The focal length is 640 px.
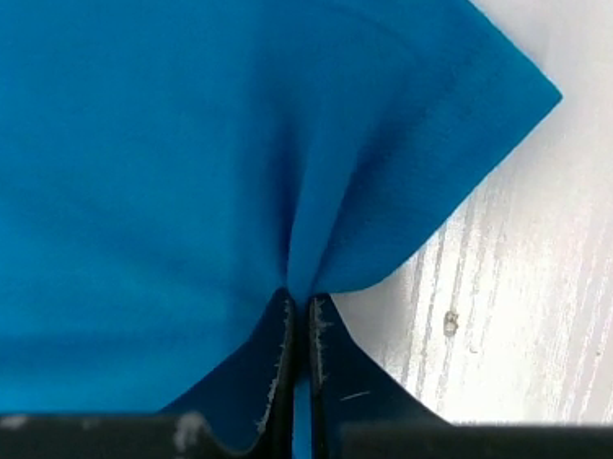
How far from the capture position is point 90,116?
0.449 feet

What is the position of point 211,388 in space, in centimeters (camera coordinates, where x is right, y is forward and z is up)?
(-1.3, 9.0, -2.2)

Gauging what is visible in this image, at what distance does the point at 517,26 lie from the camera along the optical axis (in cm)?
13.3

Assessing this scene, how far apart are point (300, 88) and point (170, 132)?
0.097 ft

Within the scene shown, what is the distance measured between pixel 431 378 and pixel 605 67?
0.262ft

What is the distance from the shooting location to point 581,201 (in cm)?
14.1

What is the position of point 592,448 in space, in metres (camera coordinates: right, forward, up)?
(0.015, 0.034, -0.012)

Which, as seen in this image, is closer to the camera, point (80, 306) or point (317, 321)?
point (317, 321)

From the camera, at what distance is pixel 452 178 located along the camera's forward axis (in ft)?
0.45

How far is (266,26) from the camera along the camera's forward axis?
132 millimetres

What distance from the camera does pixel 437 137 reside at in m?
0.14

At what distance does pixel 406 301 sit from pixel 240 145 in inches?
2.05

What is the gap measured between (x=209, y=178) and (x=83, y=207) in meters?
0.03

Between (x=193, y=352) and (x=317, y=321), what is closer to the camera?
(x=317, y=321)

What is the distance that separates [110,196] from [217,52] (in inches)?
1.54

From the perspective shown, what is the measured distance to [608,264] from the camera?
0.14 meters

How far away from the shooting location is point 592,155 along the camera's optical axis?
0.14 meters

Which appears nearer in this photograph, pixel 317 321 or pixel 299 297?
pixel 317 321

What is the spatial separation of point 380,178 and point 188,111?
44mm

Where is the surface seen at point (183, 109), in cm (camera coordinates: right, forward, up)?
(-2.6, 13.6, 2.6)

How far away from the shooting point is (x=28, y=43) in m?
0.13
